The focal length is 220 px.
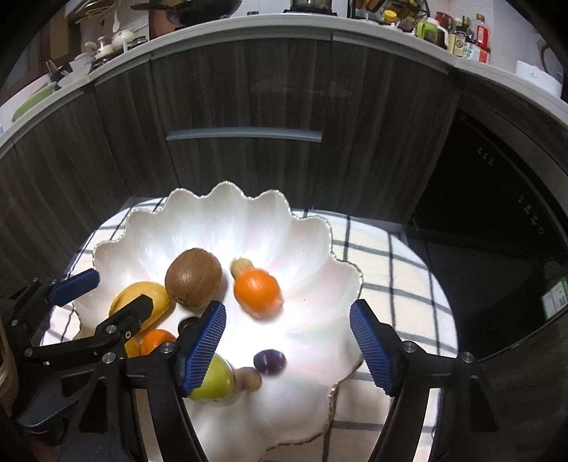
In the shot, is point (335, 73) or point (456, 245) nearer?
point (335, 73)

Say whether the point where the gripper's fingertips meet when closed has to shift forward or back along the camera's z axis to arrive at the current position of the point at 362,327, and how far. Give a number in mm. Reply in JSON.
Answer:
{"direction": "back", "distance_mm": 36}

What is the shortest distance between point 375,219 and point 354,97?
1.662 feet

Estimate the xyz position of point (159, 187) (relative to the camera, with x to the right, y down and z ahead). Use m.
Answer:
(-0.605, -0.273, 0.889)

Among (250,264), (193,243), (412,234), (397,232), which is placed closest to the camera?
(250,264)

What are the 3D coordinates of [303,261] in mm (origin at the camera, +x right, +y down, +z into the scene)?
(16, 17, 220)

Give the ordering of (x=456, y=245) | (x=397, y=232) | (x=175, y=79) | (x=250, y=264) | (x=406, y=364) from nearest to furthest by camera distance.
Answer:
(x=406, y=364) → (x=250, y=264) → (x=175, y=79) → (x=456, y=245) → (x=397, y=232)

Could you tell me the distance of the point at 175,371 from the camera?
6.1cm

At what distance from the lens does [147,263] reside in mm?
229

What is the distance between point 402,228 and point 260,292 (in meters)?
0.853

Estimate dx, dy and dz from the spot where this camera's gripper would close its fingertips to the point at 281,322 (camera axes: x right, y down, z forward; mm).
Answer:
(-7, 41, 79)

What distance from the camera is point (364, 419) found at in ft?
0.492

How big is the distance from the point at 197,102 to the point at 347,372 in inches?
31.33

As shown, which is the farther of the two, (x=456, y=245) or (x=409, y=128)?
(x=456, y=245)

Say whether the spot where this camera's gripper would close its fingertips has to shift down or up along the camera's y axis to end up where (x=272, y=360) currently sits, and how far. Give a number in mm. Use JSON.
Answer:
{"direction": "down", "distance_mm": 60}

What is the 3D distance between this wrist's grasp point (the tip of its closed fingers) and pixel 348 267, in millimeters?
73

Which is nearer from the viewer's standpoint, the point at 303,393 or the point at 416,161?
the point at 303,393

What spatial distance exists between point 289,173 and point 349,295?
2.183 ft

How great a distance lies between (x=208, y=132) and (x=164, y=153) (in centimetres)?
23.8

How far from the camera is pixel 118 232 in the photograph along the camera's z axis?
0.939 feet

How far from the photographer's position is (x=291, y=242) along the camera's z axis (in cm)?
23.1

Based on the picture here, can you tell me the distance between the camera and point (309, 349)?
178 millimetres

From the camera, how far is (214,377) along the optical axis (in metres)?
0.138

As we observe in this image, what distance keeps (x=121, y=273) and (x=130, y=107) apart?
2.598 ft

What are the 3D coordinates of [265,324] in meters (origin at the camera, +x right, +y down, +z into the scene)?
(-0.022, 0.079, 0.209)

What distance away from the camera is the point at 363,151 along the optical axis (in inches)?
25.41

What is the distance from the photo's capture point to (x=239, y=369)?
16.4cm
